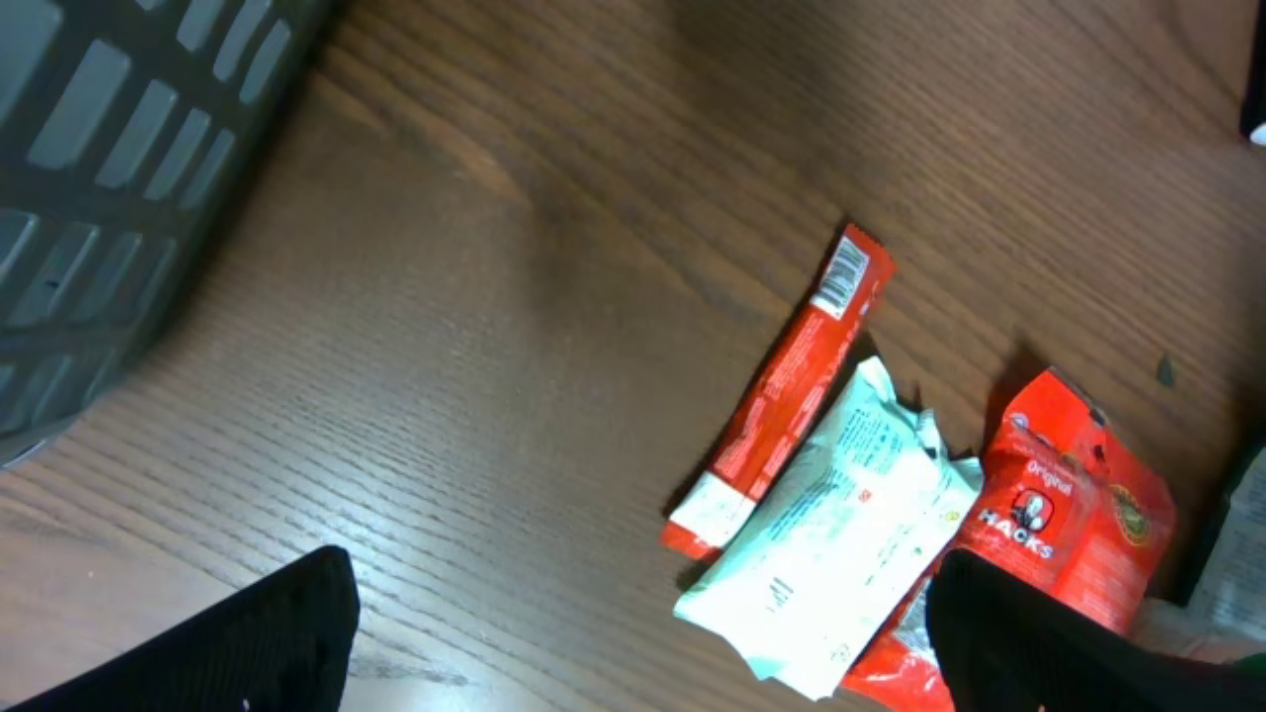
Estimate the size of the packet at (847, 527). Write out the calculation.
Real size ~ 13.1 cm
Opposite edges: (746, 659), (932, 417)
Size in pixels = sqrt((932 - 746)**2 + (659 - 417)**2) = 305 px
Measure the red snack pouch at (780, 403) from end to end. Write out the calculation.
Real size ~ 15.4 cm
Opposite edges: (689, 554), (877, 245)
Size in pixels = sqrt((877 - 689)**2 + (554 - 245)**2) = 362 px
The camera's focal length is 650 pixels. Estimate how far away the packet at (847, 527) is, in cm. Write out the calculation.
Distance from the camera = focal length * real size / size in pixels = 650 * 13.1 / 305 = 27.9 cm
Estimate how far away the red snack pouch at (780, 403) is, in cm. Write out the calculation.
Distance from the camera = focal length * real size / size in pixels = 650 * 15.4 / 362 = 27.7 cm
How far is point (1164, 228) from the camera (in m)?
0.312
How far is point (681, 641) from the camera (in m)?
0.275
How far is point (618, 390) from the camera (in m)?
0.265
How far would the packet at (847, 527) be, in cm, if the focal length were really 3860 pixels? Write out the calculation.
Distance from the camera = focal length * real size / size in pixels = 3860 * 13.1 / 305 = 165.8 cm
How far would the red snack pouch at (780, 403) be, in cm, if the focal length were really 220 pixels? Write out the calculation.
Distance from the camera = focal length * real size / size in pixels = 220 * 15.4 / 362 = 9.4 cm
